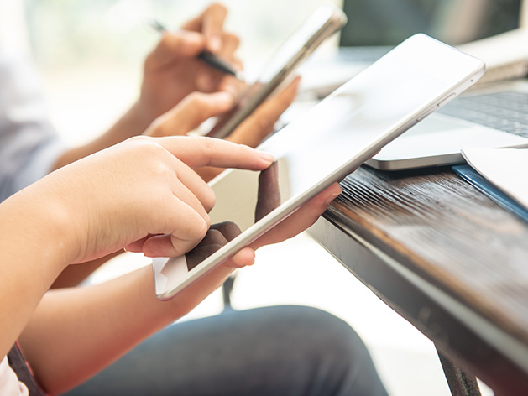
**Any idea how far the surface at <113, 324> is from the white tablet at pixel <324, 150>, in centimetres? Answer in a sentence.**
It comes to 22.4 cm.

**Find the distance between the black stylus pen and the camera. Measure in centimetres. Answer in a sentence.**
That's 76.0 cm.

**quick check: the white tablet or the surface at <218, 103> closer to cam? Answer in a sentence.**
The white tablet is closest.

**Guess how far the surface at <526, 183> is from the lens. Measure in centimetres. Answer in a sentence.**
The surface at <526, 183> sits about 41.4 cm away.

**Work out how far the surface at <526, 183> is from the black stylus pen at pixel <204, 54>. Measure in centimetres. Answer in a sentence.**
They're about 42.4 cm apart.

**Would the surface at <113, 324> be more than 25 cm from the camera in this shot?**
yes

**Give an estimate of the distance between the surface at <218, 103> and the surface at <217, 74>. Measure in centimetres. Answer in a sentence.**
It's about 13.3 cm.

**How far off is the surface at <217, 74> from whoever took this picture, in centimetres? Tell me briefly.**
77.3 cm.

